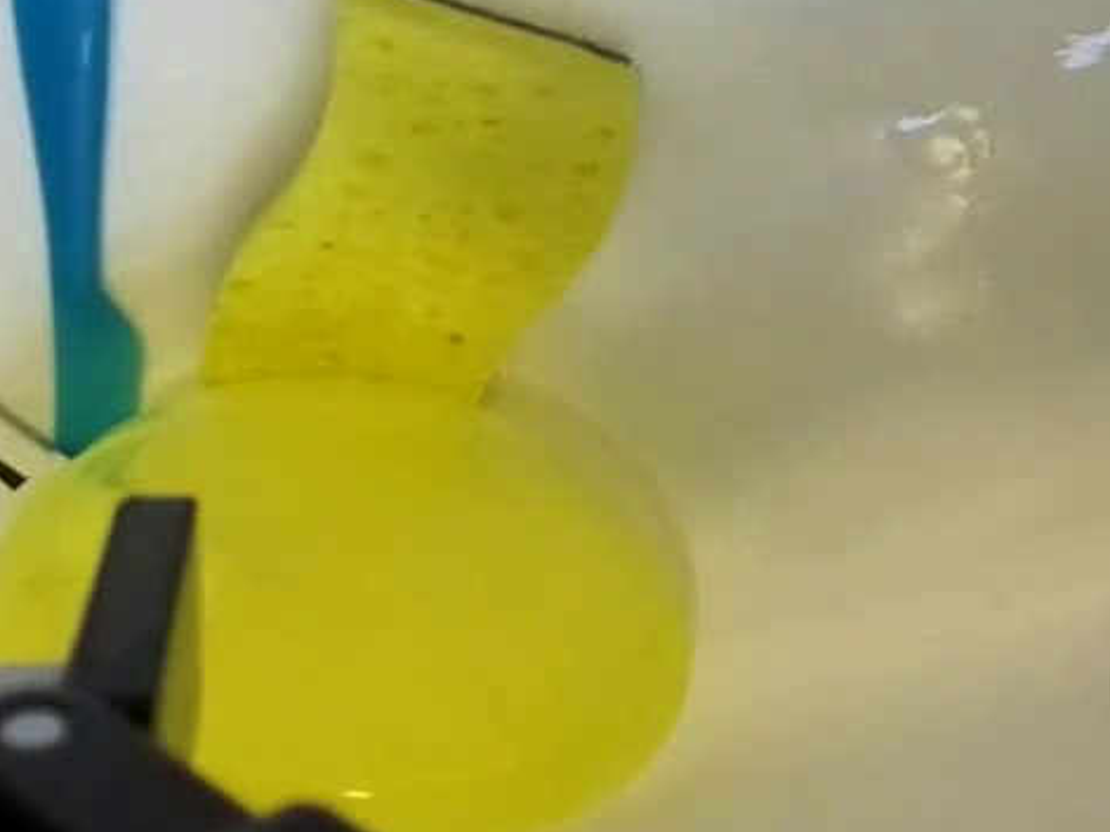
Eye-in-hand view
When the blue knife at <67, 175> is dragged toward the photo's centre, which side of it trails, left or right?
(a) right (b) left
(b) left
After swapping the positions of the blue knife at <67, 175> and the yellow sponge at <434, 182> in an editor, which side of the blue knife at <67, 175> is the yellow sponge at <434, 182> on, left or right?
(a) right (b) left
(b) left
